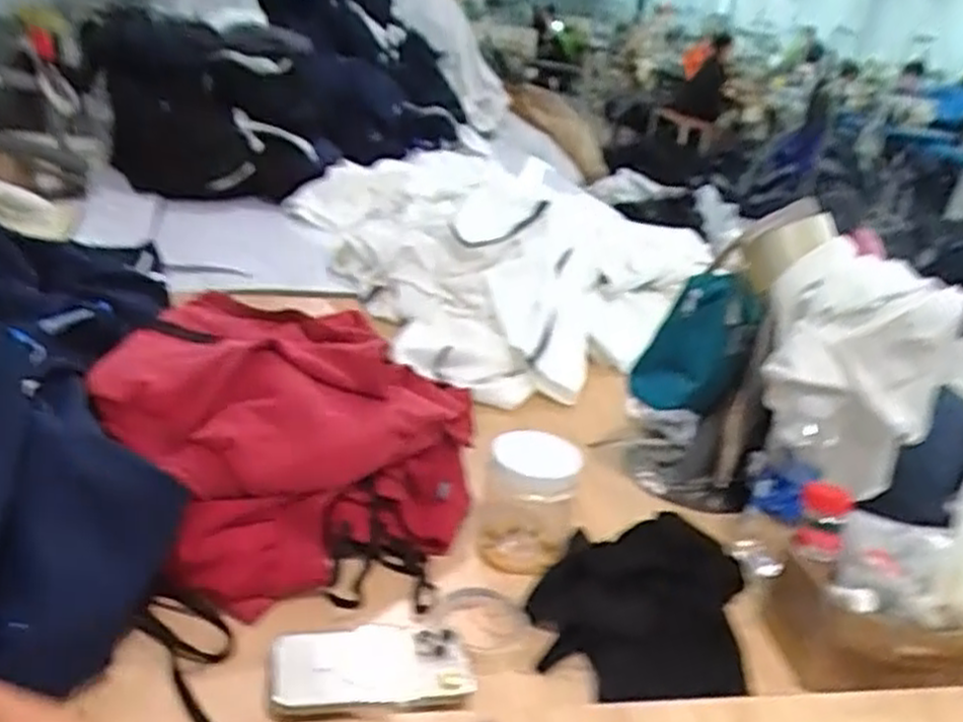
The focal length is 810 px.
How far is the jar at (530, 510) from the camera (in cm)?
88.8
